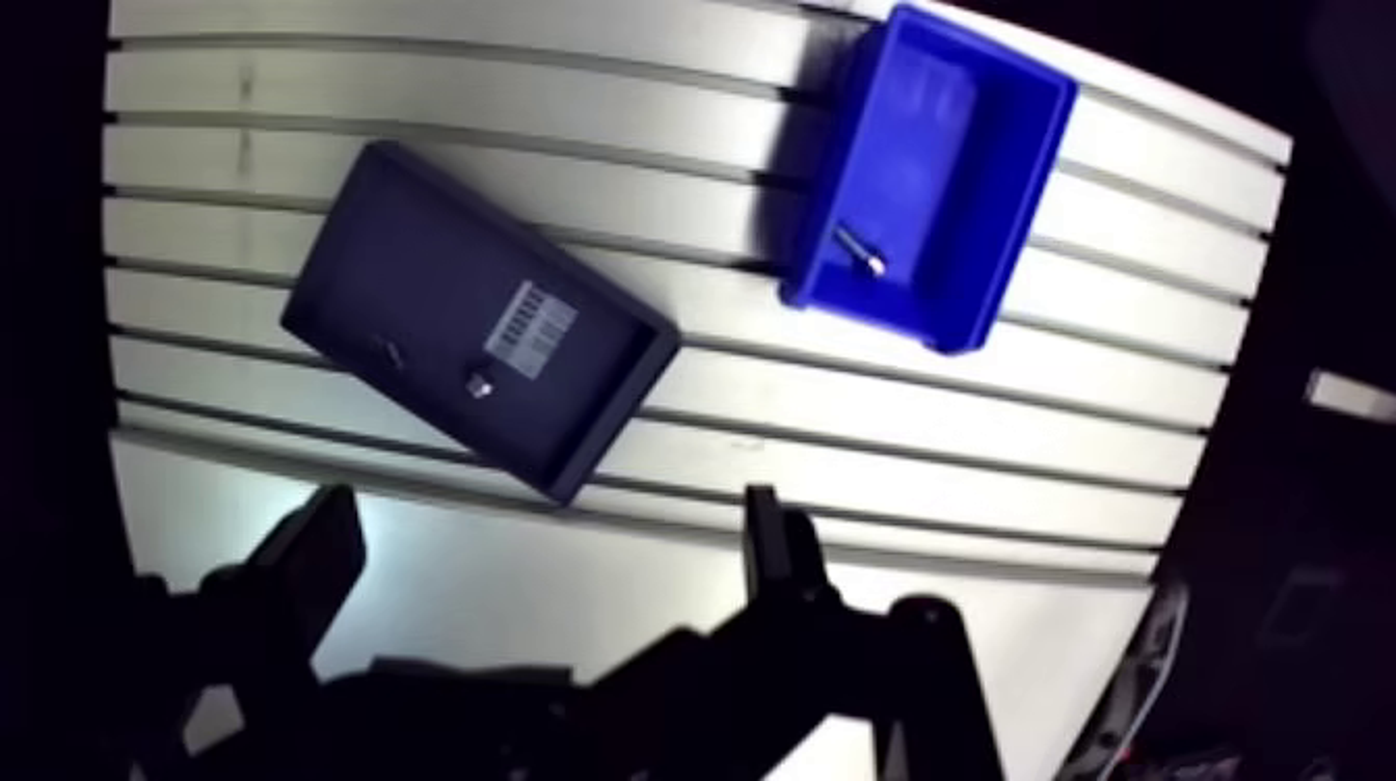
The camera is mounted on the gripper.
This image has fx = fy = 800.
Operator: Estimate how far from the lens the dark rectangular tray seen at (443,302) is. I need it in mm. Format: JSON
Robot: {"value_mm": 450}
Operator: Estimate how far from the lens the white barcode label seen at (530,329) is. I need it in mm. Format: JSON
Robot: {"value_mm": 456}
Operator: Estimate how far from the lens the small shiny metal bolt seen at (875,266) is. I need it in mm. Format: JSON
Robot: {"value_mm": 438}
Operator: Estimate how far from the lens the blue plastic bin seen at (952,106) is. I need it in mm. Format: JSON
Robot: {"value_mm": 412}
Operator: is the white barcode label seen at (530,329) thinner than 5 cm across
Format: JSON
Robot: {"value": true}
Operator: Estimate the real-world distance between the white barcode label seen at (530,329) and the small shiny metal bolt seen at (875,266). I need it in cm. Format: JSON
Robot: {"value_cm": 20.1}
